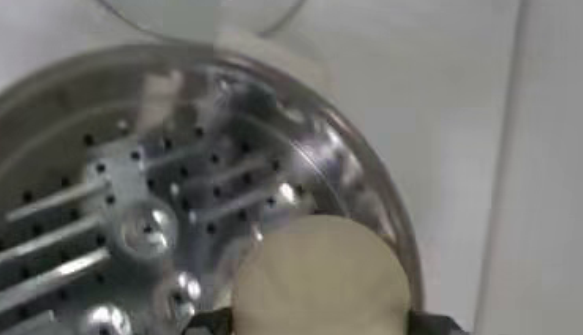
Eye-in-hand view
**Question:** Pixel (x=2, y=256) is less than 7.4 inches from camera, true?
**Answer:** no

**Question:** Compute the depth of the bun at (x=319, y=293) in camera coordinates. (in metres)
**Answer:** Maybe 0.223 metres.

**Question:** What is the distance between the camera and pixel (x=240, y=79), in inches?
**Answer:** Approximately 13.4 inches.

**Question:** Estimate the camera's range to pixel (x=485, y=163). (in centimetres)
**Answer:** It's roughly 62.8 centimetres from the lens.

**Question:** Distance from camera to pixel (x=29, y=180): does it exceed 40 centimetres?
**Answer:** no

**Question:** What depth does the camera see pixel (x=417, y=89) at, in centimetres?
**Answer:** I'd estimate 63.0 centimetres.

